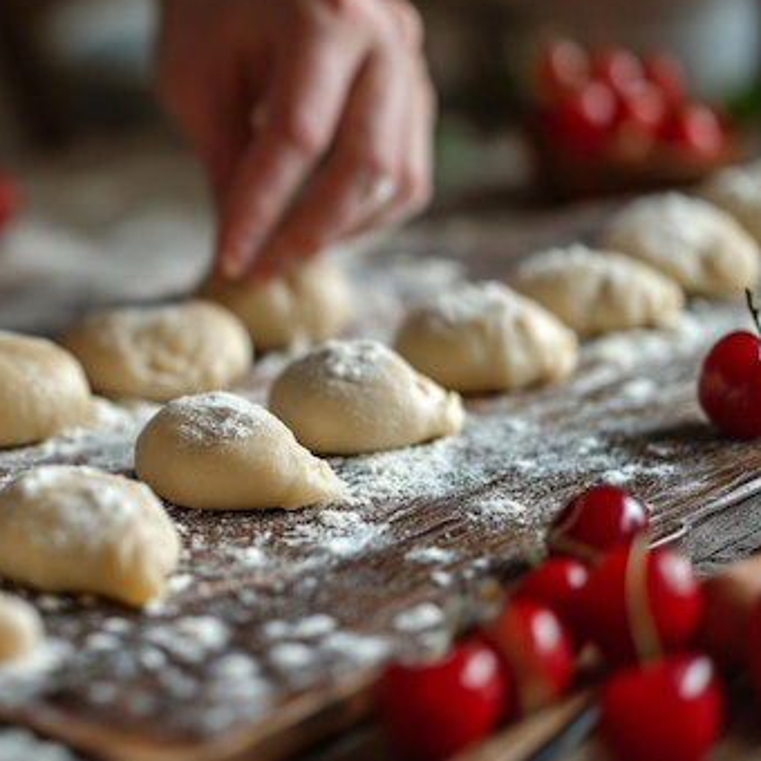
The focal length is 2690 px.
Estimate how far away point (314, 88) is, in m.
0.79
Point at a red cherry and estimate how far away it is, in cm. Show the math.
Location: (639, 603)
Edge pixels: (594, 643), (688, 558)
Size in pixels = √((688 − 594)² + (643 − 558)²) = 127 px
Real size ≈ 2.7 cm
Depth = focal length × real size / size in pixels = 2690 × 2.7 / 127 = 57.2 cm
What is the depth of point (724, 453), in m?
0.68
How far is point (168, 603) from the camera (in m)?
0.60
